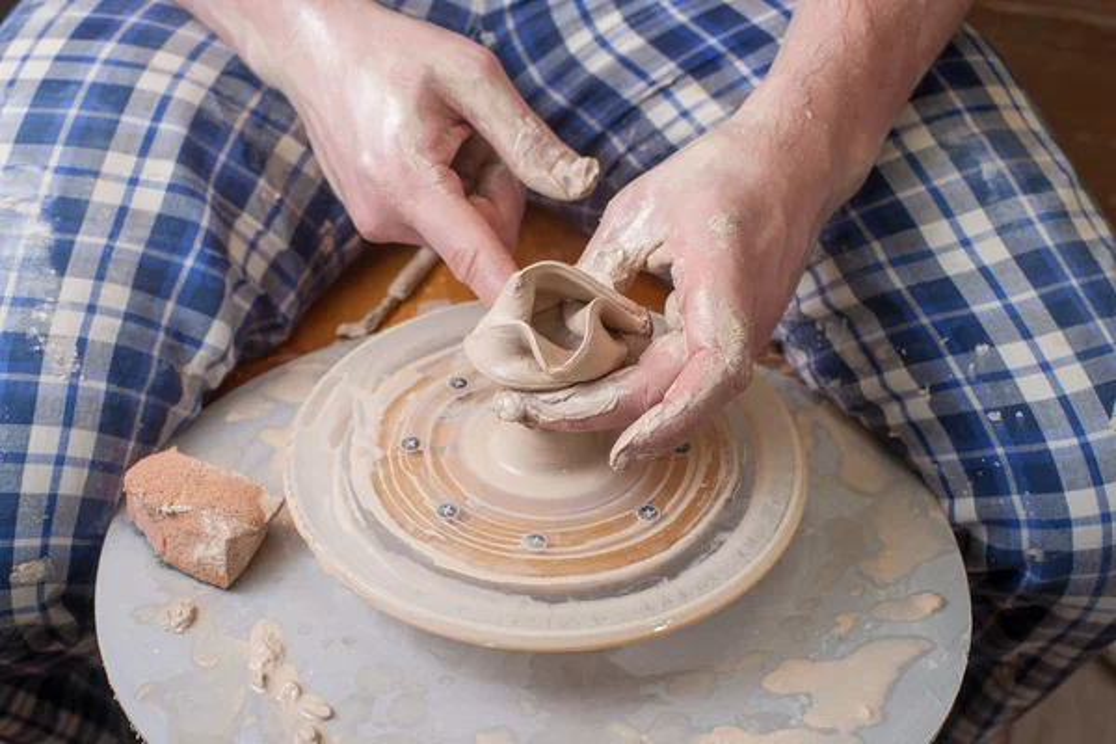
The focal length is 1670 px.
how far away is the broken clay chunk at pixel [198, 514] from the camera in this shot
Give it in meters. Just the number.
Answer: 0.777
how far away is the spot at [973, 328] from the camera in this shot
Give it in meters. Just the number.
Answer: 0.867
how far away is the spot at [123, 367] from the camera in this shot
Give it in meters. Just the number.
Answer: 0.855
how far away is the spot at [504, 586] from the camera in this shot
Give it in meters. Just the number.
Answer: 0.732
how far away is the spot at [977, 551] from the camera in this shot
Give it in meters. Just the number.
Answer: 0.874
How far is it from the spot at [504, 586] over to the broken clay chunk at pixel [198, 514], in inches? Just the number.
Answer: 6.0
